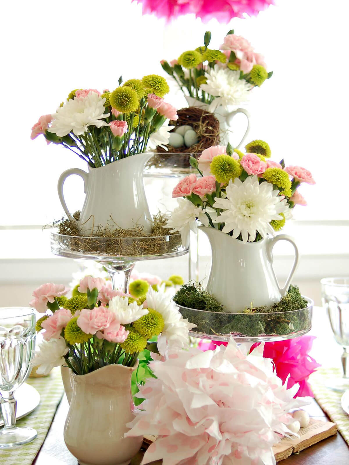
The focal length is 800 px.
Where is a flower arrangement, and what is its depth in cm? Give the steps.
Position in the image: (103, 325)
Opposite edges: (37, 329), (193, 325)
Apparent size = √((193 - 37)² + (329 - 325)²) = 156 px
True size ≈ 22.0 cm
Depth = focal length × true size / apparent size = 800 × 22.0 / 156 = 112.8 cm
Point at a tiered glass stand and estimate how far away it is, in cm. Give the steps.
Position in the image: (122, 247)
Opposite edges: (51, 250), (186, 252)
Apparent size = √((186 - 51)² + (252 - 250)²) = 135 px
True size ≈ 21.8 cm
Depth = focal length × true size / apparent size = 800 × 21.8 / 135 = 129.2 cm
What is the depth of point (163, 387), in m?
1.091
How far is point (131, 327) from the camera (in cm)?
112.6
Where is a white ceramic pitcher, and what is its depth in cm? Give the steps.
Position in the image: (245, 271)
Opposite edges: (199, 227), (286, 291)
Apparent size = √((286 - 199)² + (291 - 227)²) = 108 px
True size ≈ 16.8 cm
Depth = focal length × true size / apparent size = 800 × 16.8 / 108 = 124.4 cm
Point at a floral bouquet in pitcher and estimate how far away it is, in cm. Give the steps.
Position in the image: (220, 72)
Opposite edges: (168, 74), (272, 72)
Apparent size = √((272 - 168)² + (74 - 72)²) = 104 px
True size ≈ 20.4 cm
Depth = focal length × true size / apparent size = 800 × 20.4 / 104 = 156.9 cm
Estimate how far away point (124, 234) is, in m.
1.311
